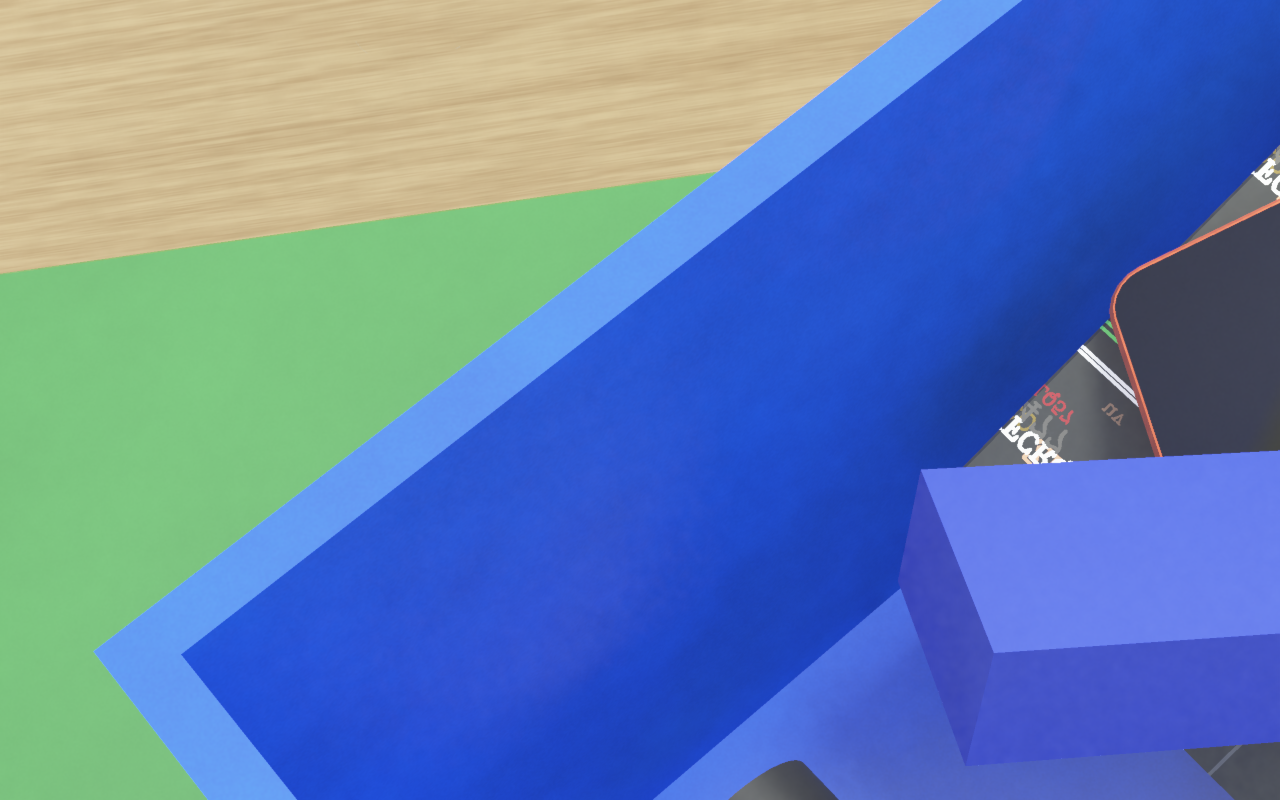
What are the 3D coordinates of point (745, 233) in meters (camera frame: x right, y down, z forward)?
(0.020, -0.031, 0.400)

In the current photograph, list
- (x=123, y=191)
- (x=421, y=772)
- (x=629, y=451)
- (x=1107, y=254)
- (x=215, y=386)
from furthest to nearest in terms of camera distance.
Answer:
1. (x=123, y=191)
2. (x=215, y=386)
3. (x=1107, y=254)
4. (x=421, y=772)
5. (x=629, y=451)

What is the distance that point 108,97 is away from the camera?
44.26 inches

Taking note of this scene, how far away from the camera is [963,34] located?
0.410 meters

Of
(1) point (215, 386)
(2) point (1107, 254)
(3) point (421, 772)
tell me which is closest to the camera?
(3) point (421, 772)

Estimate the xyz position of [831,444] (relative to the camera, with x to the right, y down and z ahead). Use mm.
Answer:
(44, 10, 492)

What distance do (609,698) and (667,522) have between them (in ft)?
0.205

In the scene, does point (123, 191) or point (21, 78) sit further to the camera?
point (123, 191)

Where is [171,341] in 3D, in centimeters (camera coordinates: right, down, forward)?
(-14.6, -1.8, 66.6)

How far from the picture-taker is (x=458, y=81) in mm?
1138

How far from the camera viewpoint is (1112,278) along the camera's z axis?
0.543 m

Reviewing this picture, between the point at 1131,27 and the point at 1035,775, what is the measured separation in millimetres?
207

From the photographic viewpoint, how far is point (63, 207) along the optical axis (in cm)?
120.3

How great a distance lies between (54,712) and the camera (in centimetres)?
60.7

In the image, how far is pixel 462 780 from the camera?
1.566 feet

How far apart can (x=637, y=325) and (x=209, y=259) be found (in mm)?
317

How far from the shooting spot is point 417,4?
3.551 ft

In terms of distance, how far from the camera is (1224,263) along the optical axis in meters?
0.463

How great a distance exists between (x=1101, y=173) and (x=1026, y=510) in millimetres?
125

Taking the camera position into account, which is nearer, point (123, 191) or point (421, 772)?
point (421, 772)

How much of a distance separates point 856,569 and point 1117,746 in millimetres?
170
